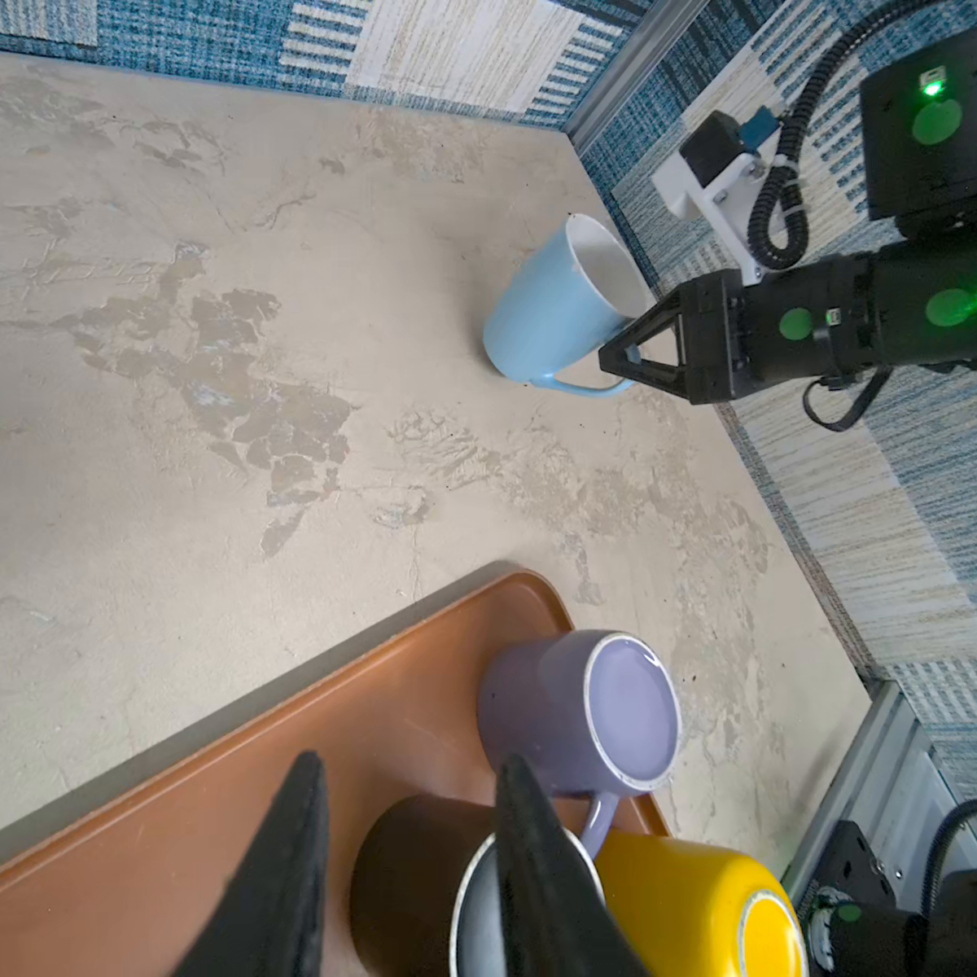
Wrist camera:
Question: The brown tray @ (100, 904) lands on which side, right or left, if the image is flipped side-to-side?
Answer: Right.

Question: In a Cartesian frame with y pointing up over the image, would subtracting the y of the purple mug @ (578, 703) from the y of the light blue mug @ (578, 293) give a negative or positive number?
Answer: Positive.

